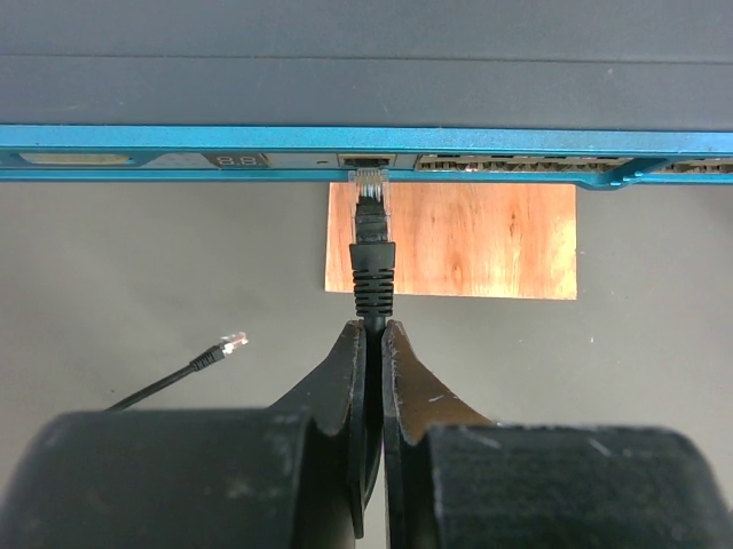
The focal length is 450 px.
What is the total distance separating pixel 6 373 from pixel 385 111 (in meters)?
0.429

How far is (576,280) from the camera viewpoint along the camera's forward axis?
16.02 inches

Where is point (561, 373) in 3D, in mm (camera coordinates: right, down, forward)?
(170, 88, 400)

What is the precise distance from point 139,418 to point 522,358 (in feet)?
1.313

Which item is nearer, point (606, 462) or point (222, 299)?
point (606, 462)

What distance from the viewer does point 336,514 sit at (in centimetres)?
6.0

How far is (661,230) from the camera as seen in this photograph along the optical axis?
1.367 feet

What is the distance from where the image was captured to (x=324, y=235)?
39.5 cm

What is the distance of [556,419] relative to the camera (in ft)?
1.302

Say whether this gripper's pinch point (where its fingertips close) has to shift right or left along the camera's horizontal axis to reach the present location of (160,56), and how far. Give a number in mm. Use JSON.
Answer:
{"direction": "left", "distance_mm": 48}

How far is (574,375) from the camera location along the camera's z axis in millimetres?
401

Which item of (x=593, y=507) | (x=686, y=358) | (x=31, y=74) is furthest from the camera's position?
(x=686, y=358)

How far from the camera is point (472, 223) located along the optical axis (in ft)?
1.299

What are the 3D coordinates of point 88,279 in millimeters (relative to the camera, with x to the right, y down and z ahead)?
(-244, 4, 381)

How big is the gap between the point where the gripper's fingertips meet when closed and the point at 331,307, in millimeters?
245

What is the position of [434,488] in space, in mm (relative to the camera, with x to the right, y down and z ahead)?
(4, 15, 32)

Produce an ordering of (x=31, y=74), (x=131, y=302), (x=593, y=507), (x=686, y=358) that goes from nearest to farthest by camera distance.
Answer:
(x=593, y=507)
(x=31, y=74)
(x=131, y=302)
(x=686, y=358)

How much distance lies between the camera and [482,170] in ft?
0.443

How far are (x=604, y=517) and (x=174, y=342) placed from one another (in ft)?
1.311

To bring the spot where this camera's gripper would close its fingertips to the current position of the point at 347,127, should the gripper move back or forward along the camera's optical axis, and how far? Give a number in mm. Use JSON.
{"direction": "back", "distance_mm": 49}

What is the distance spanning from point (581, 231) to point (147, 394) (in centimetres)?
41.0

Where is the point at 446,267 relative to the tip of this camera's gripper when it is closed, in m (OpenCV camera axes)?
(0.063, -0.026, 0.242)

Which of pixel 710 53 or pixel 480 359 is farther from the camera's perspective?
pixel 480 359

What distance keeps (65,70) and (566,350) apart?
406 mm

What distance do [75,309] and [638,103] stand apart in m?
0.425

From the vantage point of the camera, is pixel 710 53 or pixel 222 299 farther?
pixel 222 299

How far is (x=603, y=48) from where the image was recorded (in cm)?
10.3
